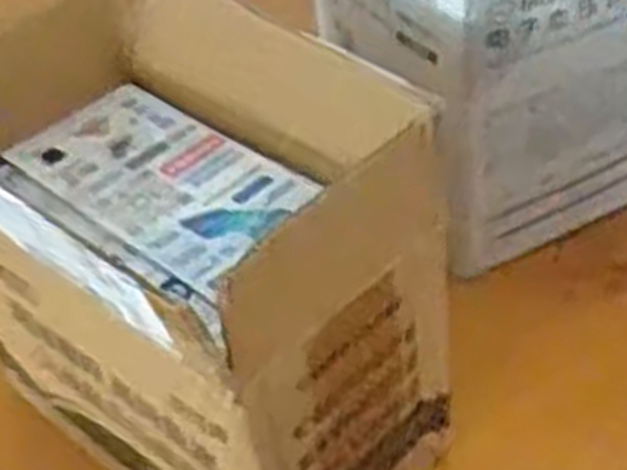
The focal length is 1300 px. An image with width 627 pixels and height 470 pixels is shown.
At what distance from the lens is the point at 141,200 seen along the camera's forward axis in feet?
1.579

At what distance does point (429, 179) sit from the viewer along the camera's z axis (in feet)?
1.400

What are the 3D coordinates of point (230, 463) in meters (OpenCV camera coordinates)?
(-0.027, 0.074, 0.428)

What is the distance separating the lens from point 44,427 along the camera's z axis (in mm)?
545

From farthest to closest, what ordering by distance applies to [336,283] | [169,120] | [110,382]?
[169,120] > [110,382] > [336,283]

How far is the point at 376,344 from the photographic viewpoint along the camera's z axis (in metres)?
0.447

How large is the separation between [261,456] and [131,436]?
0.079m

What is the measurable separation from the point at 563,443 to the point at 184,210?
0.576 ft

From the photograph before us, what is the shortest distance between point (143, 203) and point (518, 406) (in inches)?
6.77

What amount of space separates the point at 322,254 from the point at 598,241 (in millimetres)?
244

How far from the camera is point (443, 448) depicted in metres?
0.506

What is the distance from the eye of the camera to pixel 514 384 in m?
0.535

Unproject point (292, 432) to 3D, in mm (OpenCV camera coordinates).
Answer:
(-7, 64, 430)

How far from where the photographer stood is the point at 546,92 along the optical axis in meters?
0.547

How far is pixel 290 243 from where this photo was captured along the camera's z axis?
38.5 cm

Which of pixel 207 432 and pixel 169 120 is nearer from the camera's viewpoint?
pixel 207 432

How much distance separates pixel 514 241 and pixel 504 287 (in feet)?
0.073

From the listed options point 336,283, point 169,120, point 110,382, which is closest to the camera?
point 336,283

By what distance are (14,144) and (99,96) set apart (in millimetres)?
42

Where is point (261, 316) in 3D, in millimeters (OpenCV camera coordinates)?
(-15, 24, 388)

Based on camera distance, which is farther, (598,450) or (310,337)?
(598,450)

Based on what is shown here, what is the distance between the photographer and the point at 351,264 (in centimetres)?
41.5

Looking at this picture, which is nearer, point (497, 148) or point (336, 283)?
point (336, 283)
